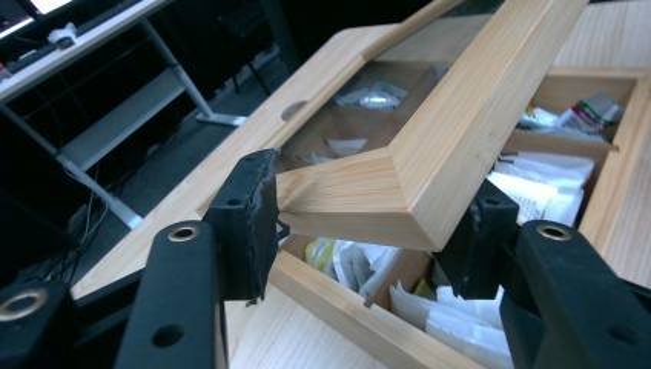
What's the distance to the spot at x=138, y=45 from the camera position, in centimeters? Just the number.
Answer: 177.6
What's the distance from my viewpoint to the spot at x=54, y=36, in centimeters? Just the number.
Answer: 132.8
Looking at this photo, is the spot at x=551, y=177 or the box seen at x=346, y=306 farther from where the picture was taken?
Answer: spot at x=551, y=177
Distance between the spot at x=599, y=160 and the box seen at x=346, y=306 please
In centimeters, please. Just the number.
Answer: 16.2
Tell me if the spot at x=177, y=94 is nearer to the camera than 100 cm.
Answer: no
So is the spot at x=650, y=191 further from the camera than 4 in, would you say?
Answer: yes
